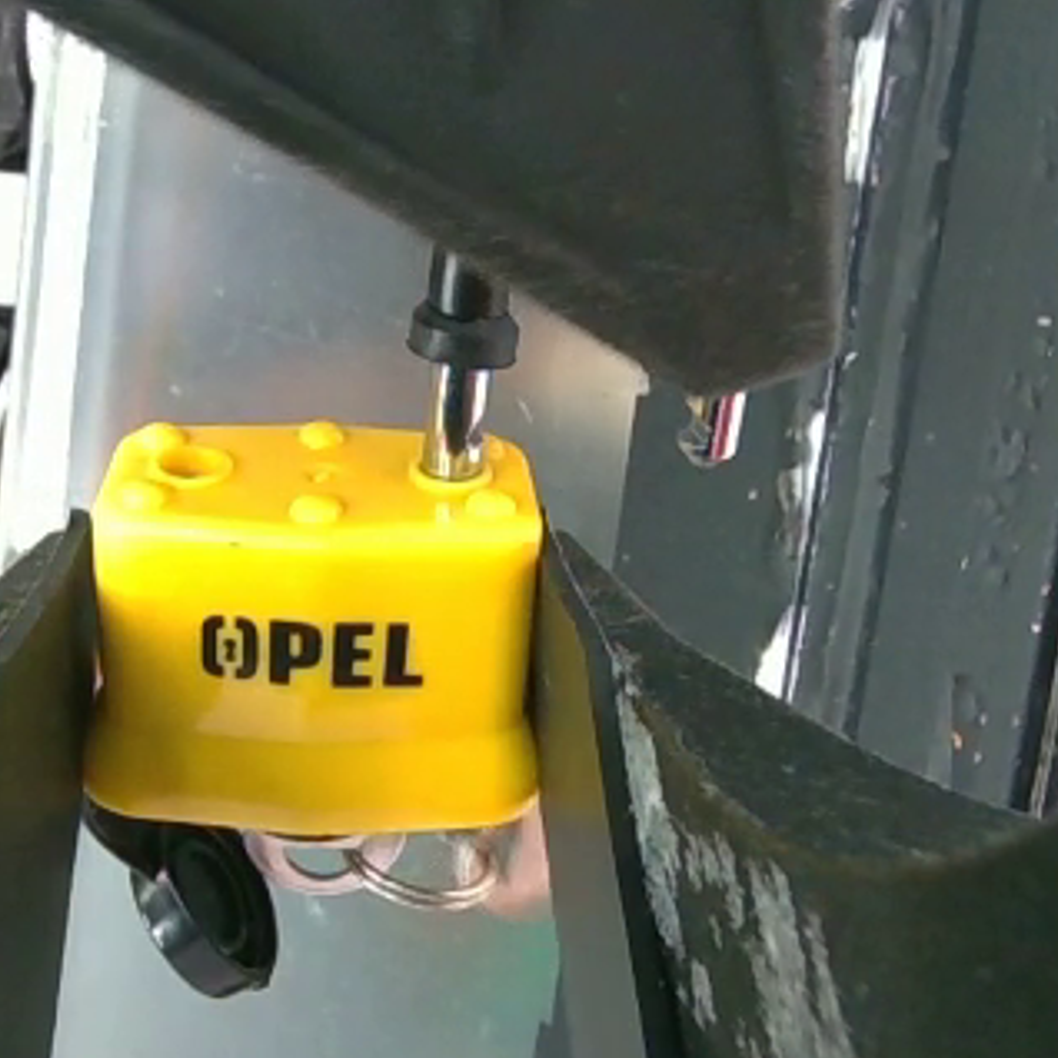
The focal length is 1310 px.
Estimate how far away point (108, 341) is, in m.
0.66
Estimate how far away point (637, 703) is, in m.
0.09
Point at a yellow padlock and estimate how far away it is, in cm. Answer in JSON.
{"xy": [314, 607], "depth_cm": 12.3}
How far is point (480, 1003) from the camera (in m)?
0.42
